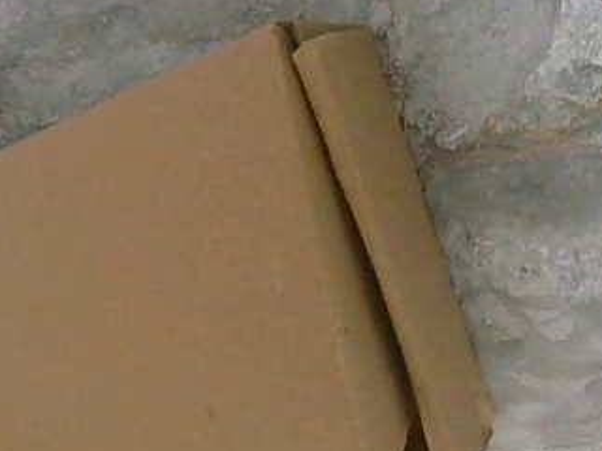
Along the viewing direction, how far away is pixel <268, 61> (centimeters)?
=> 22.9 cm.
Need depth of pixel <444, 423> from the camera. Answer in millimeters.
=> 244 mm.
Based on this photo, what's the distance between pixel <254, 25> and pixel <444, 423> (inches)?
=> 6.5 in.
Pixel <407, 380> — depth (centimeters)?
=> 24.4 cm.
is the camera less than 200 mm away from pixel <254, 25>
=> No.
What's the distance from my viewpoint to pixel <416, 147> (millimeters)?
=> 274 mm.
